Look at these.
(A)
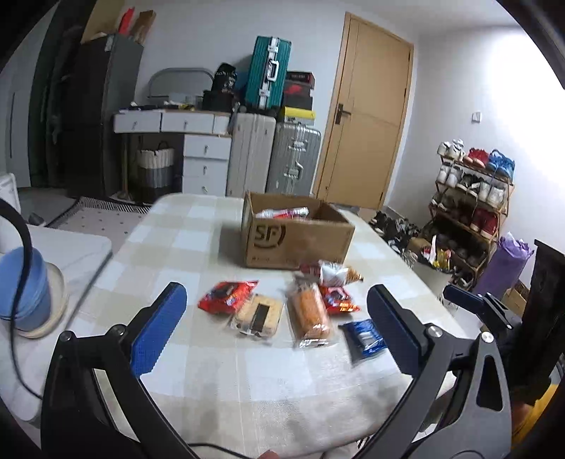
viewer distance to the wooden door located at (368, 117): 101.0 inches
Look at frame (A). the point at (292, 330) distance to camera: 14.5 inches
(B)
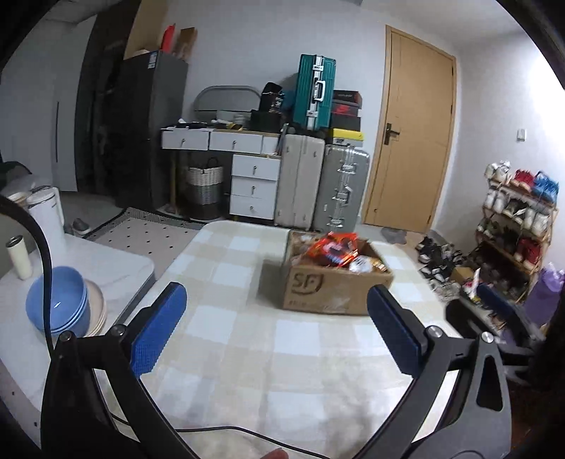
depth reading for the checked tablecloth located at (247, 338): 16.9 inches
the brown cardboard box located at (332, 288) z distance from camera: 18.9 inches
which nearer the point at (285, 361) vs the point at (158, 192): the point at (285, 361)
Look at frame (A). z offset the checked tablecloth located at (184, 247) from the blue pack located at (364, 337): 8.5 inches
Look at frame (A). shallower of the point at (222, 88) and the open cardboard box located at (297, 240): the open cardboard box located at (297, 240)
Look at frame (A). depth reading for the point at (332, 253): 22.2 inches
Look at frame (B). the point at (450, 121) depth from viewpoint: 81.2 inches
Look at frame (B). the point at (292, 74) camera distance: 79.0 inches
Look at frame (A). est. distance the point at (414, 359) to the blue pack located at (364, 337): 13.3 inches
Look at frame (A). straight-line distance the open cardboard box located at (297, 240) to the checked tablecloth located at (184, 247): 12.0 inches
